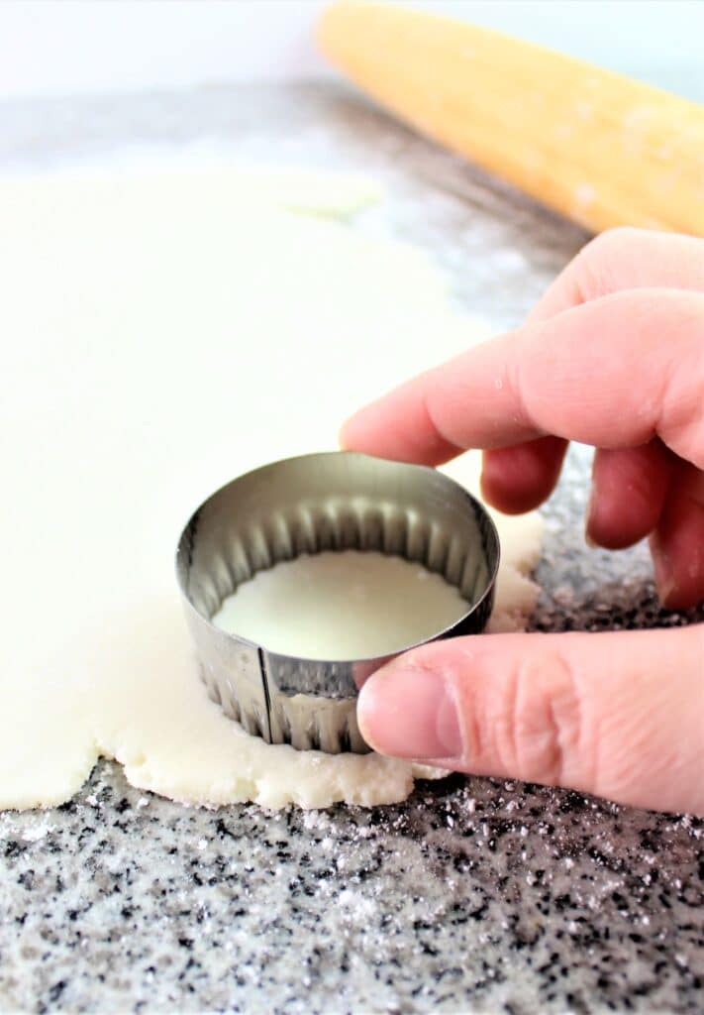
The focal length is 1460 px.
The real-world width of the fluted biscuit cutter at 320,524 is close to 4.9 centimeters.
